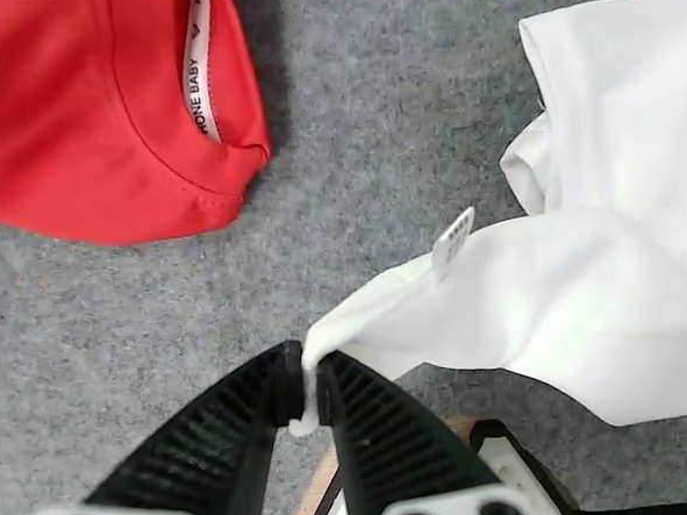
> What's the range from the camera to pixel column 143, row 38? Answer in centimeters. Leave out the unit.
17.1
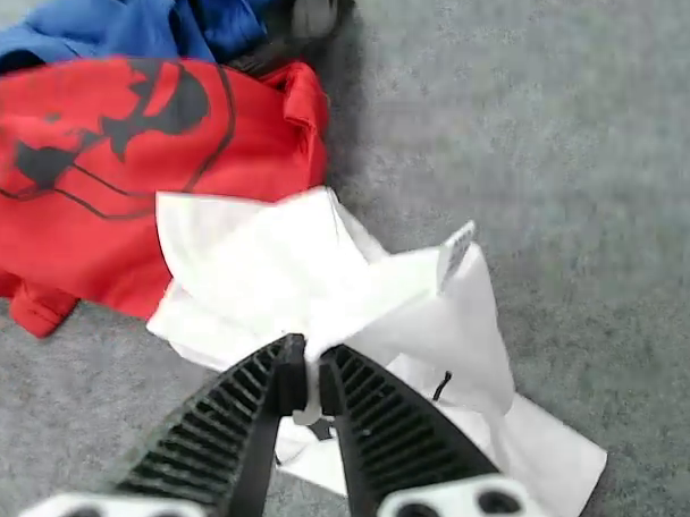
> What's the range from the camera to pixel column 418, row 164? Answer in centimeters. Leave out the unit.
32.5
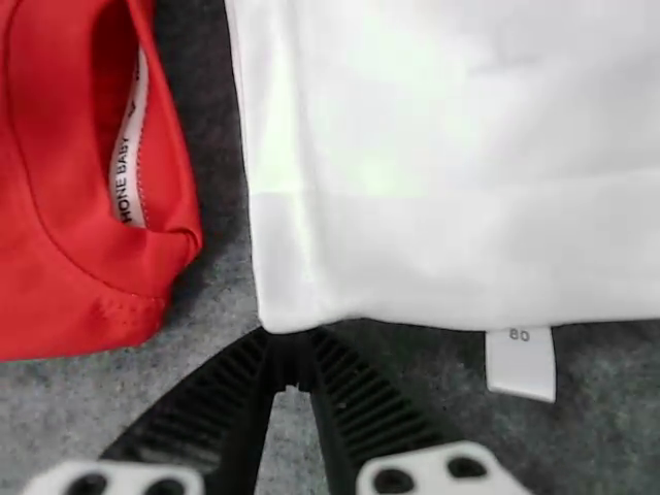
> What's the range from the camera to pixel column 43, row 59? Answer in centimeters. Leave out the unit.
12.4
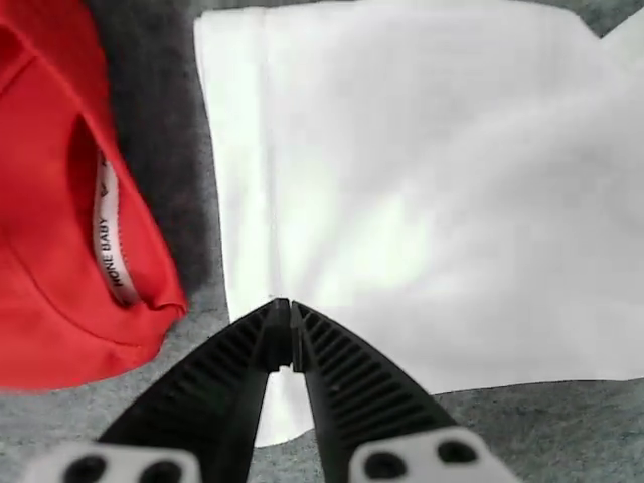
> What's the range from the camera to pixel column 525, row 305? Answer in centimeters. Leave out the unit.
18.5
